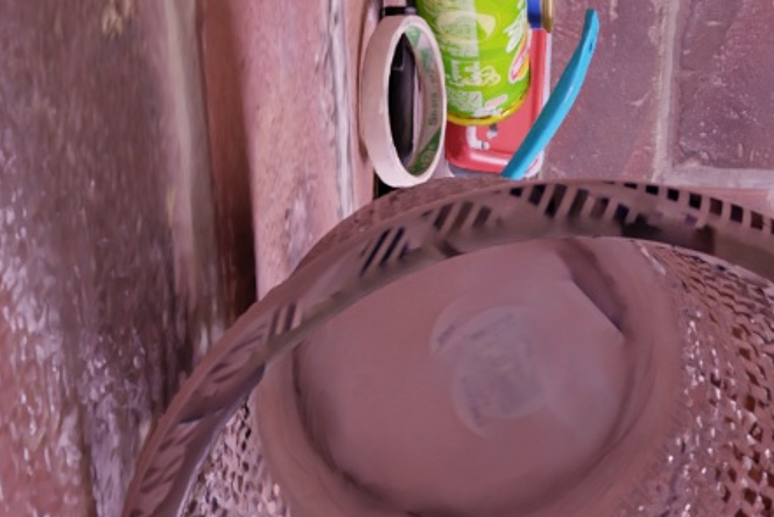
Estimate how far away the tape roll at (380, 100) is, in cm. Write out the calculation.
Opposite edges: (403, 12), (402, 188)
Real size ≈ 8.9 cm
Apparent size = √((403 - 402)² + (188 - 12)²) = 176 px
Focal length ≈ 1610 px
Depth = focal length · real size / apparent size = 1610 · 8.9 / 176 = 81.4 cm
